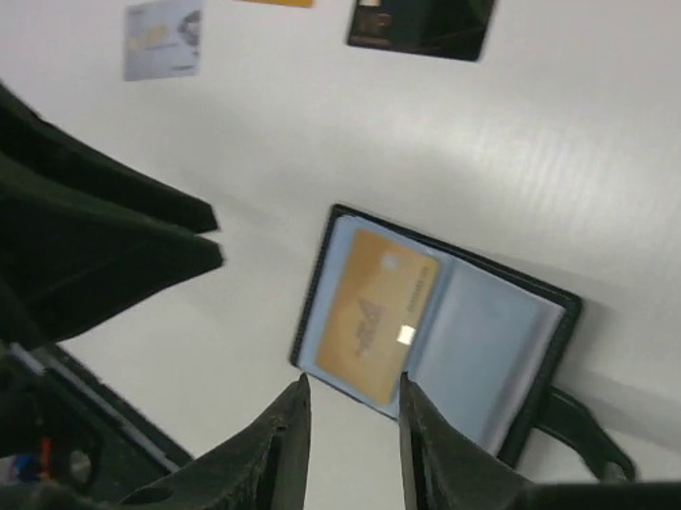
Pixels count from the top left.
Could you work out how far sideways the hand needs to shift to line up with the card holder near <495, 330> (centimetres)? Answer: From here, 7 centimetres right.
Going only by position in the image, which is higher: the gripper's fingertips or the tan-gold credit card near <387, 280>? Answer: In the image, the tan-gold credit card near <387, 280> appears higher than the gripper's fingertips.
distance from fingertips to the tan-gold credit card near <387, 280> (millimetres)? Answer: approx 145 millimetres
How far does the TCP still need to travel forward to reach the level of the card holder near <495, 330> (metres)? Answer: 0.09 metres along the approach axis.
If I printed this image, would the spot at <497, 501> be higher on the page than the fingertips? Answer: No.
